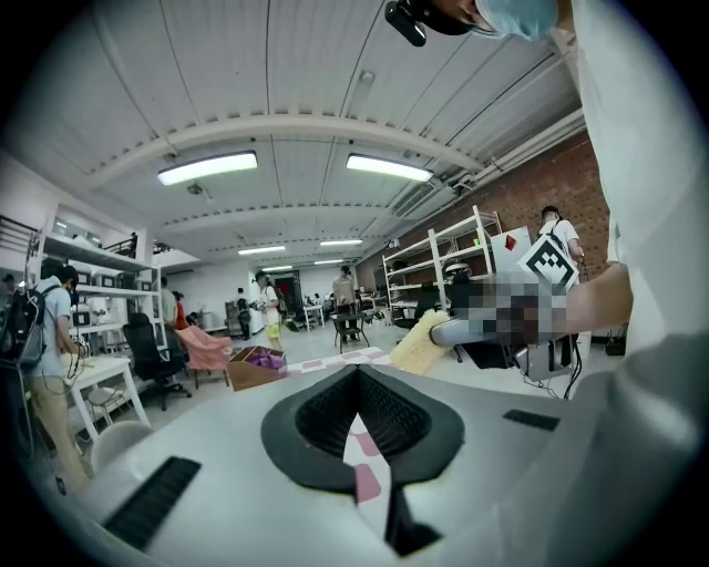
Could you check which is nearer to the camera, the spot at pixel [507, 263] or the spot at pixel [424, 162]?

The spot at pixel [507, 263]

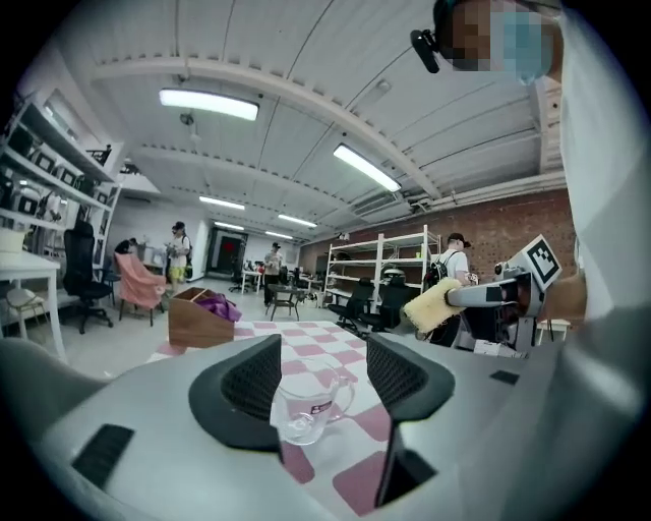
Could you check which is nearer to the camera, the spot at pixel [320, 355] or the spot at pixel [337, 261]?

The spot at pixel [320, 355]

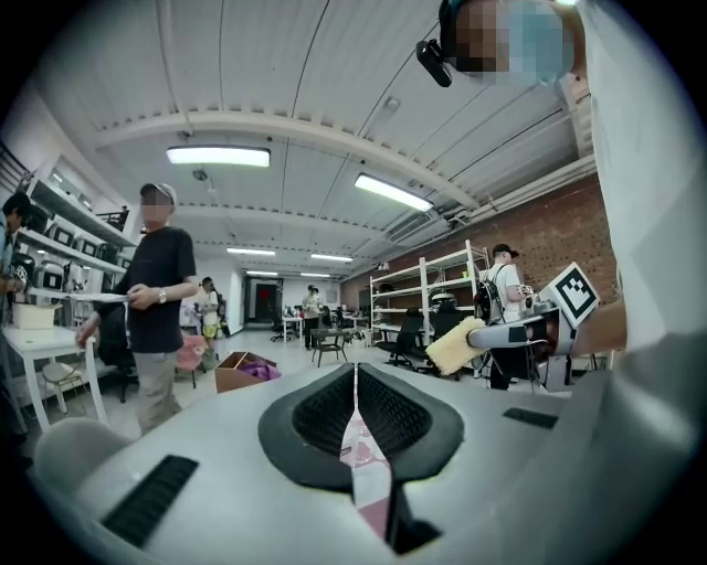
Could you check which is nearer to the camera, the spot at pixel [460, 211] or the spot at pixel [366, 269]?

The spot at pixel [460, 211]

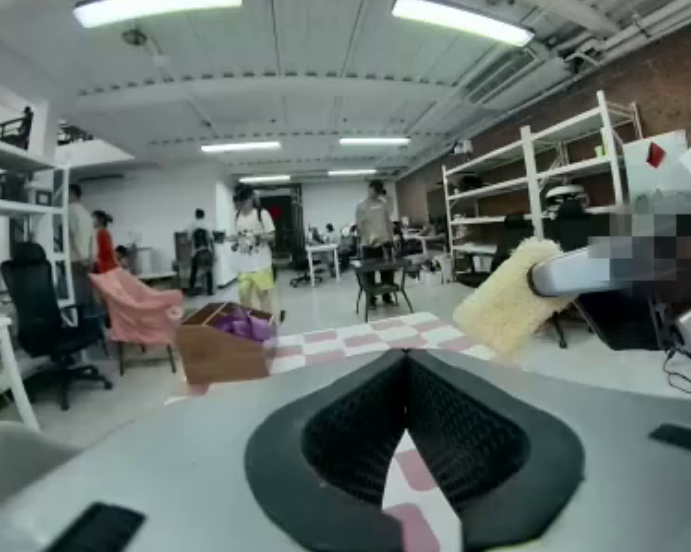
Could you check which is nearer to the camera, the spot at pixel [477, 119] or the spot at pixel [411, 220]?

The spot at pixel [477, 119]

